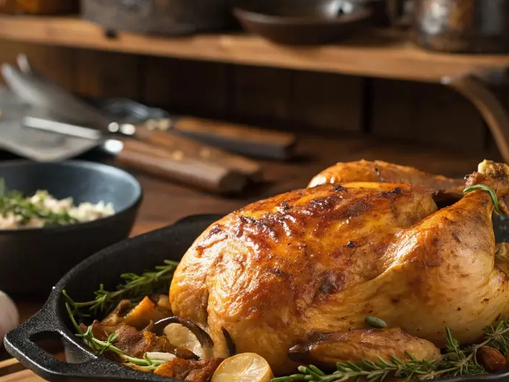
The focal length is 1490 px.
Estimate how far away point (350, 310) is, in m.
0.842
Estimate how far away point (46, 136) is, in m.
1.423
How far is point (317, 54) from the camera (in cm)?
137.2
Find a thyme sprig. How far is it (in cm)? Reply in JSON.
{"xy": [453, 348], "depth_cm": 83.6}
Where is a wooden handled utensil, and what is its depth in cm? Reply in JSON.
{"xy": [108, 123], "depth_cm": 145.4}
